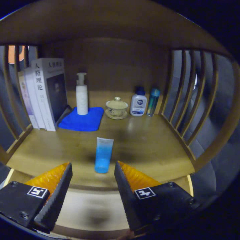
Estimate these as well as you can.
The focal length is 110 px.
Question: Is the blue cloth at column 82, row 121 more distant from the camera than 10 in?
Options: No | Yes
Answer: Yes

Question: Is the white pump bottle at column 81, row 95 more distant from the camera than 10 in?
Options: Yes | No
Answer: Yes

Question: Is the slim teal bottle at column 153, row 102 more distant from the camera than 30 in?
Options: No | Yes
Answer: No

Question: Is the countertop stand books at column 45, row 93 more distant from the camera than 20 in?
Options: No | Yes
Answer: No

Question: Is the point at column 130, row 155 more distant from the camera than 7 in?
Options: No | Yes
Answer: Yes

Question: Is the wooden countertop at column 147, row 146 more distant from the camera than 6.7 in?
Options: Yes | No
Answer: Yes

